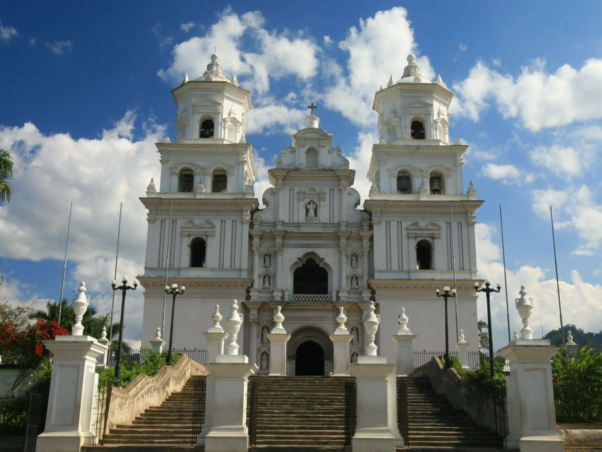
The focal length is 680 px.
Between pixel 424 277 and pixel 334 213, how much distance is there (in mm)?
5646

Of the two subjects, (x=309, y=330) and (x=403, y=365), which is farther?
(x=309, y=330)

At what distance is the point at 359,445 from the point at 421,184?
24.2 meters

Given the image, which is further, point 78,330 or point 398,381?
point 398,381

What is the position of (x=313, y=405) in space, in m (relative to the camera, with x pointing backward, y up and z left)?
(-17.33, -4.60, -0.33)

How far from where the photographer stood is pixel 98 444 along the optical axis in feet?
44.2

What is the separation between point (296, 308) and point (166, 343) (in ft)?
20.9

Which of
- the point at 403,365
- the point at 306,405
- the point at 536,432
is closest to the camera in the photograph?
the point at 536,432

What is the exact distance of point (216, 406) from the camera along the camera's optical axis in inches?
497

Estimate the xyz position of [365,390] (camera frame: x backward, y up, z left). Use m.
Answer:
(-12.81, -3.11, -1.23)

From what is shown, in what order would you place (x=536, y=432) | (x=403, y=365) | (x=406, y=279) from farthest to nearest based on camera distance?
1. (x=406, y=279)
2. (x=403, y=365)
3. (x=536, y=432)

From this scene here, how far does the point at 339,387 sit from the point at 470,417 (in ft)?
12.9

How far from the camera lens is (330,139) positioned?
35851 millimetres

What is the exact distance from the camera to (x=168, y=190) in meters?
35.1

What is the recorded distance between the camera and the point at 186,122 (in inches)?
1435

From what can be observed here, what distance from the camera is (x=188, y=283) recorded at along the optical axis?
32.9 m

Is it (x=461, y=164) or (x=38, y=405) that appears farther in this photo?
(x=461, y=164)

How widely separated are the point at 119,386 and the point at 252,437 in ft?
19.3

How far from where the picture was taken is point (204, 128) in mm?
36863

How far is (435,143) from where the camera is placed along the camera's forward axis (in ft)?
117

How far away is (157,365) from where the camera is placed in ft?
76.8

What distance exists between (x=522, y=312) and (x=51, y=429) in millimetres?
9397

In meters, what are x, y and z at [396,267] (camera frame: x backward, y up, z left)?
(-33.32, -2.03, -4.74)
